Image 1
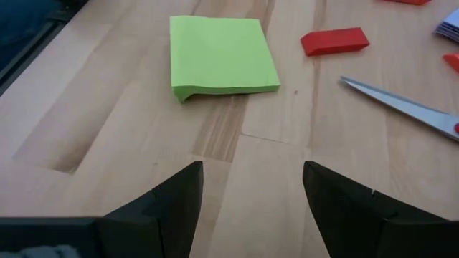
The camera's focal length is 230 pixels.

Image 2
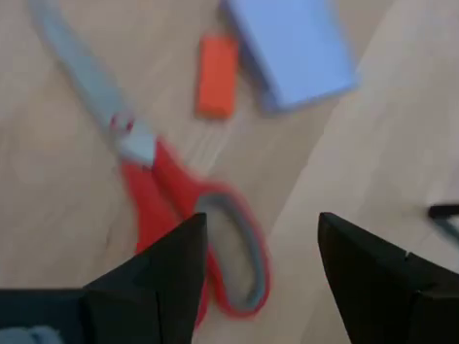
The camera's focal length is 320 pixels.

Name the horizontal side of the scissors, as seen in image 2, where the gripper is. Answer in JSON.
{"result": "right"}
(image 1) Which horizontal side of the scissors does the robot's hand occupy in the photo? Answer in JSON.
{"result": "left"}
